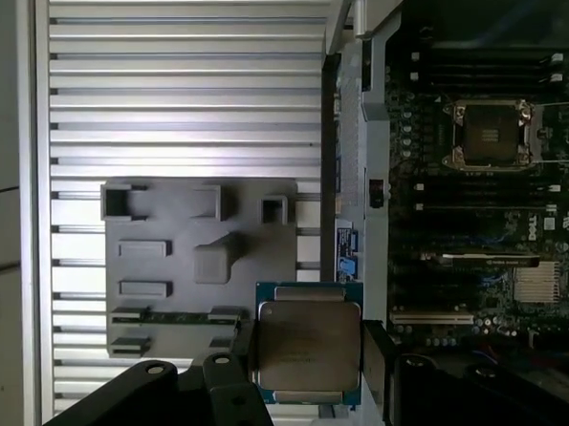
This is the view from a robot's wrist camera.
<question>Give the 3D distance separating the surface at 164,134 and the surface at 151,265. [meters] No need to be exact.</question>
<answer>About 0.15m apart.</answer>
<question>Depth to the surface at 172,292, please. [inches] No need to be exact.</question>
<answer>17in or so.</answer>
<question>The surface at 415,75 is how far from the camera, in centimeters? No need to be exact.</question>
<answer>About 39cm from the camera.</answer>
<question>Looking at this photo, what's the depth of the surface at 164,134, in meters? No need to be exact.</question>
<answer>The depth is 0.43m.</answer>
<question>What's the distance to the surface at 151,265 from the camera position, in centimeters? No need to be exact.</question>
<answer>Estimated at 43cm.</answer>
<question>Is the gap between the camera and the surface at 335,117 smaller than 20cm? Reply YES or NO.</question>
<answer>NO</answer>
